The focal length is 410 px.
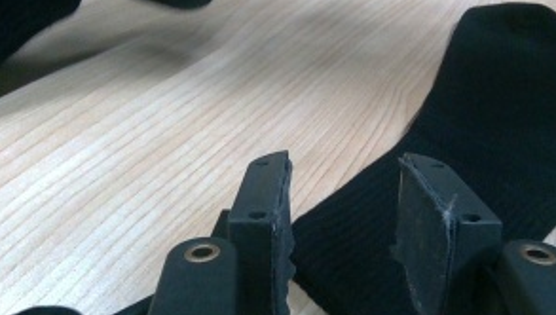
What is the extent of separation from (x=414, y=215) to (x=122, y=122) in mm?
144

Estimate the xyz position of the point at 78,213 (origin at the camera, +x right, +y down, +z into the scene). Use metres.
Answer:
(-0.074, 0.021, 0.158)

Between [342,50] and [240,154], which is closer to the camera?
[240,154]

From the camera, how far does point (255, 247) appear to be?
0.077 meters

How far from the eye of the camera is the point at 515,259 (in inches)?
2.58

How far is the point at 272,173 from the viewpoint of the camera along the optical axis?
0.319 feet

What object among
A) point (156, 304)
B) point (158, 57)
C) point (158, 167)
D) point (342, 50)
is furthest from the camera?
point (342, 50)

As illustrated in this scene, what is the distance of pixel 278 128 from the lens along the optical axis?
197 millimetres

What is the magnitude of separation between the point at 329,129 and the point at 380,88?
0.047 metres

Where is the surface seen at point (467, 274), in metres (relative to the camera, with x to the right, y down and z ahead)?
(0.036, 0.022, 0.074)

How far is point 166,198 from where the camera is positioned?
0.165 m

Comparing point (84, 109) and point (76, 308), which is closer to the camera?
point (76, 308)

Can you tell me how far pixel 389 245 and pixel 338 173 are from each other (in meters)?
0.040

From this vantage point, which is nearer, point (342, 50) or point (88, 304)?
point (88, 304)

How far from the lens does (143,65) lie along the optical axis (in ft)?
0.714

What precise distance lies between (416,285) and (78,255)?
4.56 inches

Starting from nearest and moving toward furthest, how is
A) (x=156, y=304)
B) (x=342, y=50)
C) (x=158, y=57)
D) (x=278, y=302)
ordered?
(x=156, y=304), (x=278, y=302), (x=158, y=57), (x=342, y=50)

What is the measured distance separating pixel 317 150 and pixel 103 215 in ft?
0.304

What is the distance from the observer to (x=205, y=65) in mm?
223

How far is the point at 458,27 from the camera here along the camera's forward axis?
26.8 centimetres

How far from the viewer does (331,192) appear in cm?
17.4

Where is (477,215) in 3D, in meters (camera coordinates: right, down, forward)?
(0.037, 0.011, 0.074)

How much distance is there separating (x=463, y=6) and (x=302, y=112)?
0.583 feet
